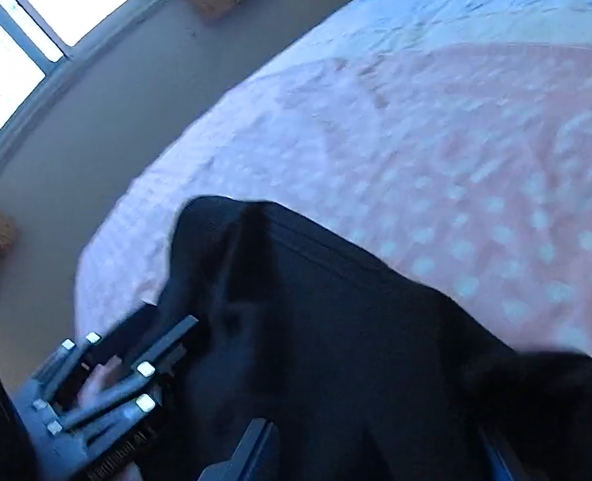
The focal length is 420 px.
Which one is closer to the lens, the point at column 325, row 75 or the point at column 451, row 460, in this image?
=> That would be the point at column 451, row 460.
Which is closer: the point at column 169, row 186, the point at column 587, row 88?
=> The nearer one is the point at column 587, row 88.
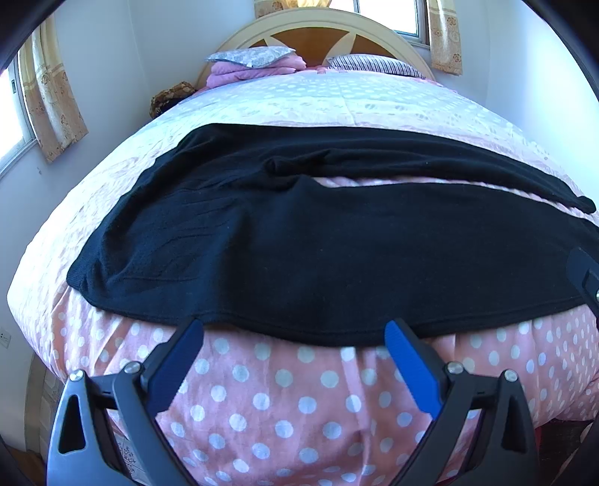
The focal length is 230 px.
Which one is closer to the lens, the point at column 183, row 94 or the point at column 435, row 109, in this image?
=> That would be the point at column 435, row 109.
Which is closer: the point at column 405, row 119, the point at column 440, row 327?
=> The nearer one is the point at column 440, row 327.
